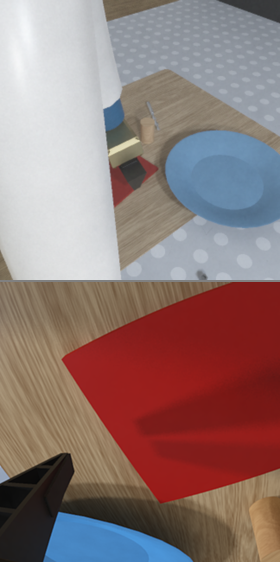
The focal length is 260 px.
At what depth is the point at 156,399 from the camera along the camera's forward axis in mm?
114

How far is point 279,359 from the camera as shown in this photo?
0.317ft

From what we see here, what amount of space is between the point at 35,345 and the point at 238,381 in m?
0.09

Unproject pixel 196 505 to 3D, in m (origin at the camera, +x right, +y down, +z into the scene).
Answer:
(0.038, 0.057, 0.166)

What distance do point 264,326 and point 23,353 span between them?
0.356ft

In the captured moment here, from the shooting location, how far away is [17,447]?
0.488 ft

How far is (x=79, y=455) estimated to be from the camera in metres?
0.15

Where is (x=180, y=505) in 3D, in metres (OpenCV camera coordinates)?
(0.027, 0.057, 0.167)

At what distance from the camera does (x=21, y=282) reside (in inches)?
3.60

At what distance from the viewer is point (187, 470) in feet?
0.46

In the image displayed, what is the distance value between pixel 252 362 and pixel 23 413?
0.389ft

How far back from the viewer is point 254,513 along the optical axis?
6.16 inches

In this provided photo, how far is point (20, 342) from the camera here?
0.11 meters

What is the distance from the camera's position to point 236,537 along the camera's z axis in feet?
0.63

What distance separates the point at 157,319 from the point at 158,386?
30 mm

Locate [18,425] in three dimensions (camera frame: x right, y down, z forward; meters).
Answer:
(-0.071, 0.002, 0.138)
